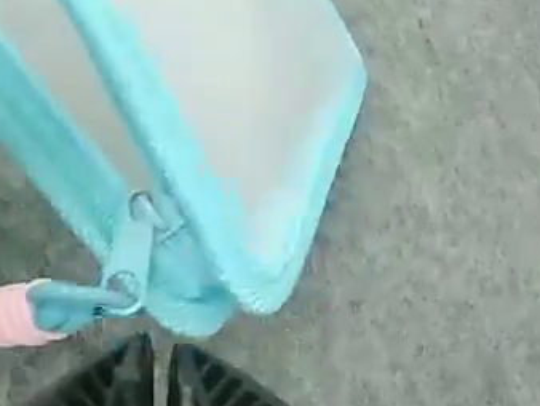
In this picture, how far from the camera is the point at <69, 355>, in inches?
Maybe 9.0 inches.
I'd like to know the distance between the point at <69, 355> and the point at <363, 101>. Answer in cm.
I'd say 17.1 centimetres.
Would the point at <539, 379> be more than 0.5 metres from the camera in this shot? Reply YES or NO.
NO
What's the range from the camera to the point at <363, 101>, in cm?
Depth: 32.3 centimetres.
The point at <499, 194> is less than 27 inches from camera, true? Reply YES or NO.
YES
